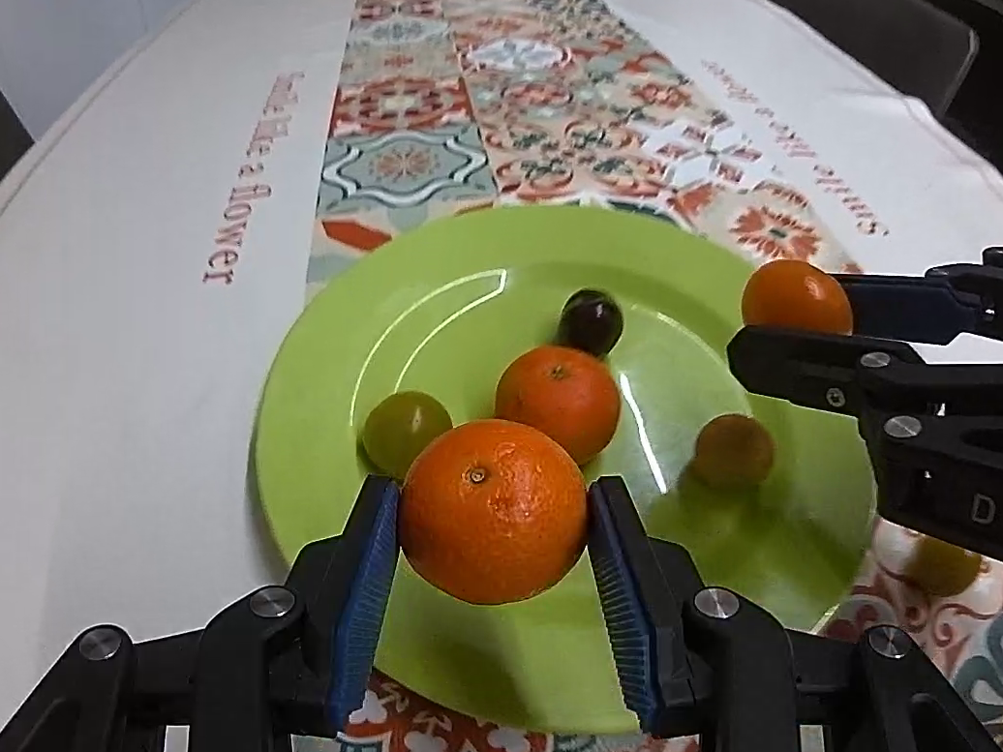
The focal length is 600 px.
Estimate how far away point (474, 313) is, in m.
0.243
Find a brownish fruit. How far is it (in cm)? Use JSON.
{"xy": [735, 450], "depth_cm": 17.7}
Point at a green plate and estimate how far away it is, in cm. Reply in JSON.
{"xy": [404, 342], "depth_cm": 22.8}
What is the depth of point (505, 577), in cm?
10.6
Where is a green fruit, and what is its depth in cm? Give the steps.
Pixel: (406, 426)
Opposite edges: (367, 466), (431, 397)
Apparent size = √((431 - 367)² + (466 - 397)²) = 94 px
True size ≈ 3.0 cm
Depth = focal length × true size / apparent size = 600 × 3.0 / 94 = 19.1 cm
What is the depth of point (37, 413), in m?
0.210
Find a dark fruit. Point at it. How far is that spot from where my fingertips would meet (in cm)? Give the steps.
Where the fingertips would meet: pixel (491, 495), depth ≈ 13.1 cm
Dark fruit: pixel (590, 322), depth ≈ 21.5 cm
Ahead = object depth - fingertip depth = 21.5 - 13.1 = 8.4 cm
Right of the fingertips ≈ 3.6 cm
Down from the fingertips ≈ -4.1 cm
Total distance = √(ahead² + right² + down²) = √(8.4² + 3.6² + (-4.1)²) = 10.0 cm
